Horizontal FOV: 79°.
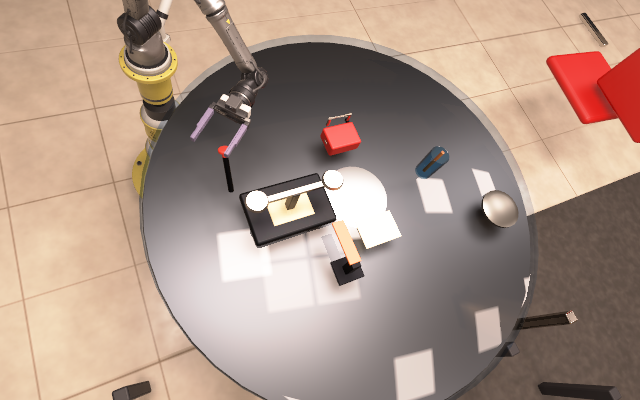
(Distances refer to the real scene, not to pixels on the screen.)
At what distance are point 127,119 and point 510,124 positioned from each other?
2.457 m

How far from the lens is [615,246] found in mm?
2518

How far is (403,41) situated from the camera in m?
2.801

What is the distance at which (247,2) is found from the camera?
2.607m

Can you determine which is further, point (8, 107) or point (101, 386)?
point (8, 107)

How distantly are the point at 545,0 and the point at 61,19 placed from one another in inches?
145.83

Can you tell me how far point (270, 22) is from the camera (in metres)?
2.586

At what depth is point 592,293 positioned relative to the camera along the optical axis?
2.341m

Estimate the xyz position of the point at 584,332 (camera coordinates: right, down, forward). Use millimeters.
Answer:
(1514, 758, 2228)

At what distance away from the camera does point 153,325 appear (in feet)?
5.750

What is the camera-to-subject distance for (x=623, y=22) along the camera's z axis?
353.3cm

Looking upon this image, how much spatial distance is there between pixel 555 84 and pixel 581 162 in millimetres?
675

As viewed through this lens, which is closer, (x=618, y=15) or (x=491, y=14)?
(x=491, y=14)

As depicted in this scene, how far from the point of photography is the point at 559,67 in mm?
2317

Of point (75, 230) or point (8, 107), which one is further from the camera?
point (8, 107)

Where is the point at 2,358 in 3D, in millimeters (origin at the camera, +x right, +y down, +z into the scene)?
(-1293, 645, 1584)

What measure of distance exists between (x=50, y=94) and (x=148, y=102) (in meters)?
1.079

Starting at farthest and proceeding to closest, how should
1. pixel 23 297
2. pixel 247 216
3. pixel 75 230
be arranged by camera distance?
pixel 75 230
pixel 23 297
pixel 247 216

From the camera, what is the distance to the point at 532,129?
9.048ft

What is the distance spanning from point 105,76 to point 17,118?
0.477 meters

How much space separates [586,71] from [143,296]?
2774 millimetres

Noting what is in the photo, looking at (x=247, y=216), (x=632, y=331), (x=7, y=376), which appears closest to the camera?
(x=247, y=216)

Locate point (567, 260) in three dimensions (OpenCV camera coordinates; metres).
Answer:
(1.521, 0.372, 2.391)
